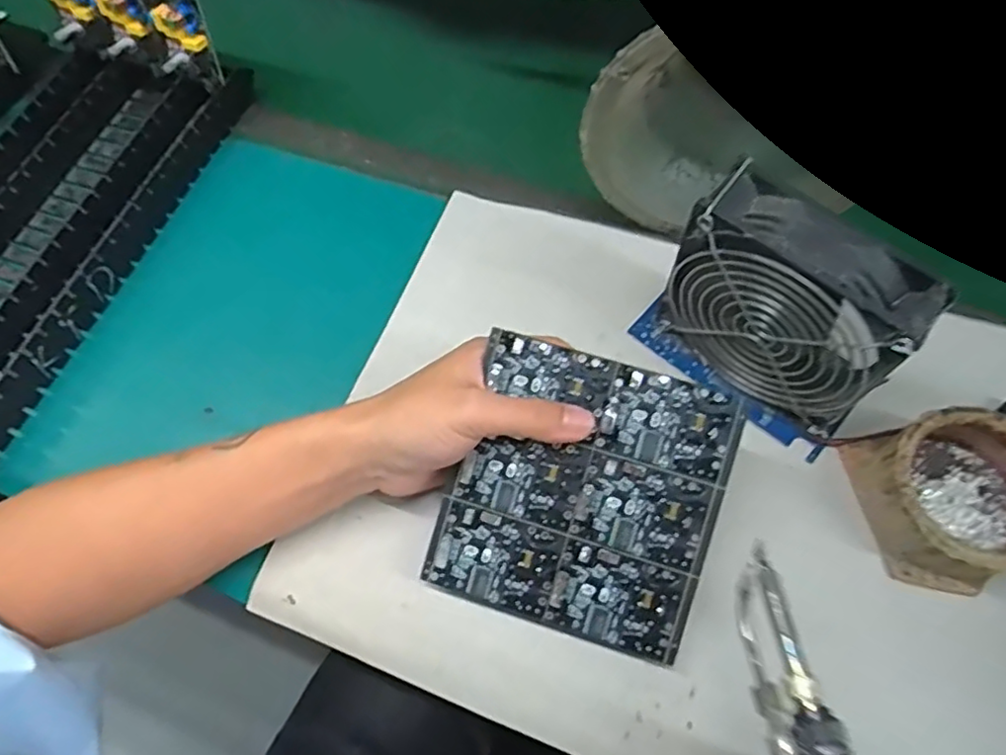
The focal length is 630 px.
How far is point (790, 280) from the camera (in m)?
0.326
